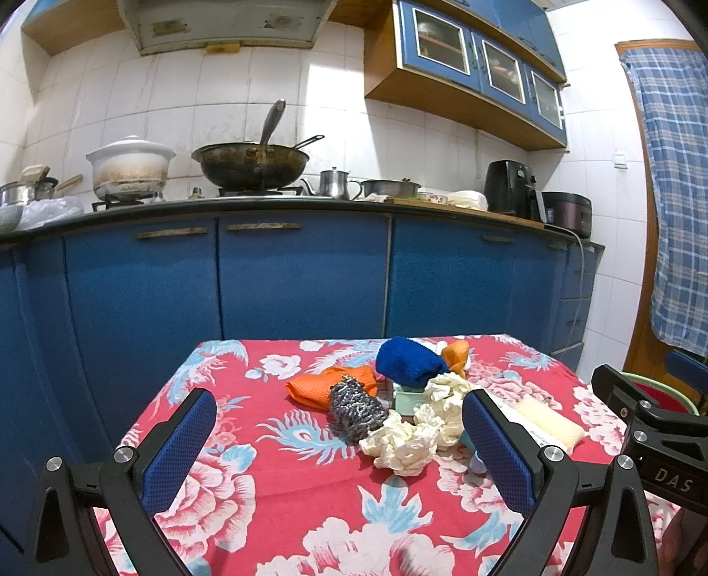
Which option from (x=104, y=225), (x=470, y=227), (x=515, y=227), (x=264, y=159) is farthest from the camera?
(x=515, y=227)

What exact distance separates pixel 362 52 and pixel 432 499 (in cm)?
145.6

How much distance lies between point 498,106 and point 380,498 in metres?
1.337

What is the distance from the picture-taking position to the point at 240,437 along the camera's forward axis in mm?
230

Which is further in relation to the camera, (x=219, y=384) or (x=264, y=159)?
(x=264, y=159)

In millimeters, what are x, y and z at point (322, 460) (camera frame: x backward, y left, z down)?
(-210, 25, 141)

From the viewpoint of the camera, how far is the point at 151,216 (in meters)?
0.465

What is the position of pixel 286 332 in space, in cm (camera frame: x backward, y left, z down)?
(-61.5, 14.6, 9.4)

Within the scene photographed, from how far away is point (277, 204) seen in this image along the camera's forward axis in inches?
21.91

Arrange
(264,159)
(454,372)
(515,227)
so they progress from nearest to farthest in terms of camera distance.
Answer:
1. (454,372)
2. (264,159)
3. (515,227)

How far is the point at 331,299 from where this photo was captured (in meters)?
0.638

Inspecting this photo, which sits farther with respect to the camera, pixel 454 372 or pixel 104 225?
pixel 104 225

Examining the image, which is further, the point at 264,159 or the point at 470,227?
the point at 470,227

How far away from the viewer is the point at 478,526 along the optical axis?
0.137 metres

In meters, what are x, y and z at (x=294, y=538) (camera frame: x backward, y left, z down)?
(-0.133, 0.036, 0.157)

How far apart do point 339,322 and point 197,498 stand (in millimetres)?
518

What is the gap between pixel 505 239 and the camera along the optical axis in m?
0.792

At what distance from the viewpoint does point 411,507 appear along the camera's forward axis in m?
0.162

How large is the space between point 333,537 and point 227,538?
0.069 meters

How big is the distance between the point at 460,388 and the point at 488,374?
0.532 ft

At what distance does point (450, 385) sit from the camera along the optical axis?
236 millimetres

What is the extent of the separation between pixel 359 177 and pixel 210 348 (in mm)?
912

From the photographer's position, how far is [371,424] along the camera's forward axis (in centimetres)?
22.5
